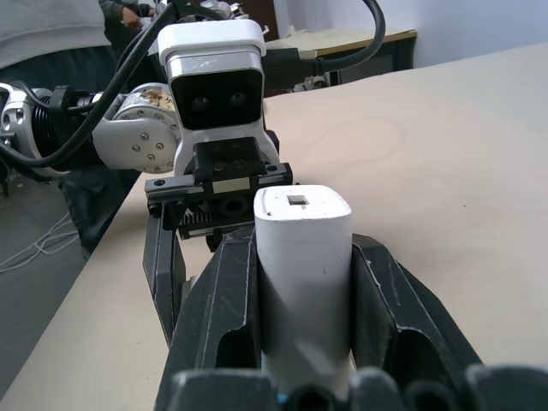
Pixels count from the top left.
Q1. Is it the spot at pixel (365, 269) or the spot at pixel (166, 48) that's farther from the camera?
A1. spot at pixel (166, 48)

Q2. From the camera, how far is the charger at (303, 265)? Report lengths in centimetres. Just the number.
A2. 7.1

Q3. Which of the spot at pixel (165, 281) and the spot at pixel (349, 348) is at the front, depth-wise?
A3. spot at pixel (349, 348)

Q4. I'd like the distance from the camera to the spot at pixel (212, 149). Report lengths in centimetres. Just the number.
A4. 17.0

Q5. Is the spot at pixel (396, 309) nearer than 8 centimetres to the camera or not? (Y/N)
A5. Y

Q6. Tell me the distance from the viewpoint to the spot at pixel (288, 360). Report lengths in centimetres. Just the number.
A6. 7.7

